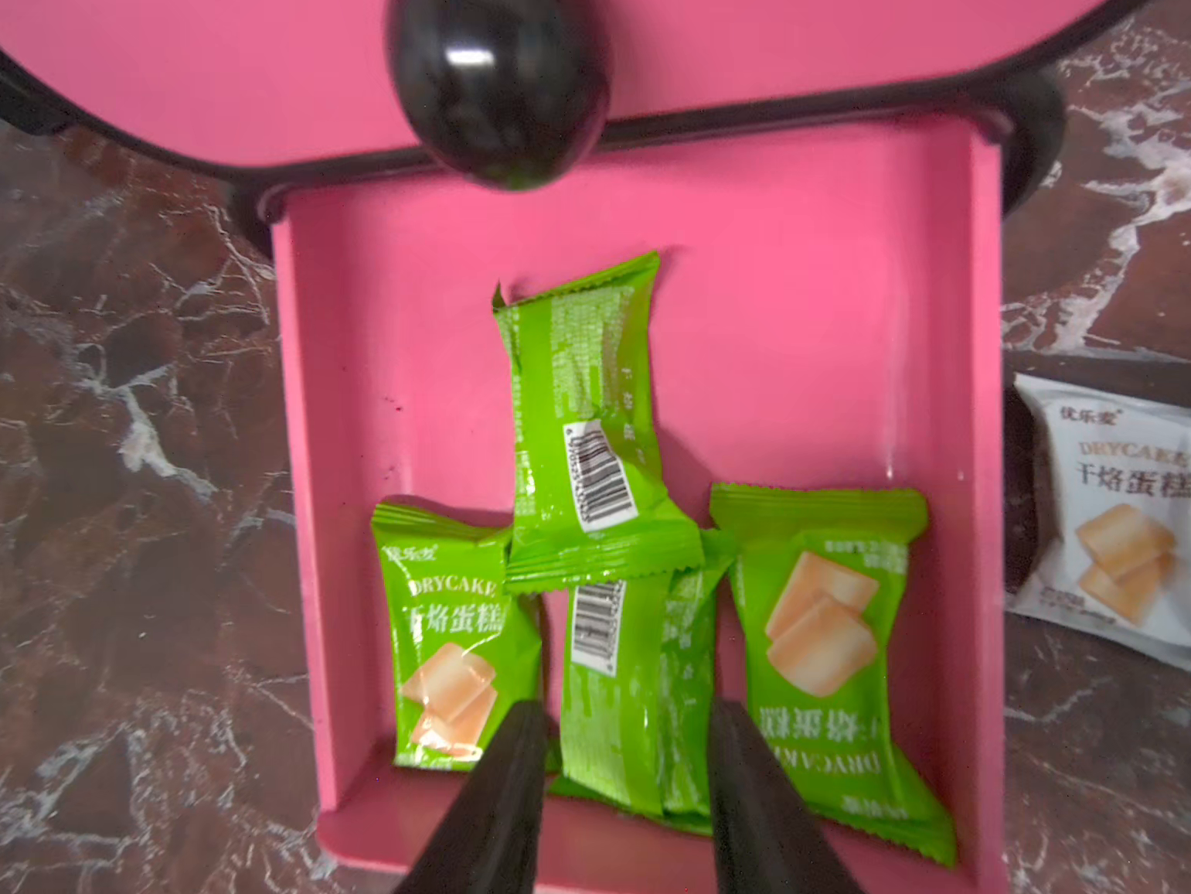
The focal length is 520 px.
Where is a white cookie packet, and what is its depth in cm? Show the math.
Pixel: (1111, 583)
Opposite edges: (1105, 637), (1113, 394)
Span in the image = √((1113 − 1105)² + (637 − 394)²) = 243 px
True span ≈ 7.2 cm
Depth = focal length × true span / span in the image = 520 × 7.2 / 243 = 15.4 cm
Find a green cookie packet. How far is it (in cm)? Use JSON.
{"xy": [823, 544], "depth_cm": 13.4}
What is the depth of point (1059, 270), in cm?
19.9
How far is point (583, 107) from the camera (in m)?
0.070
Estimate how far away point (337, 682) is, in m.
0.151
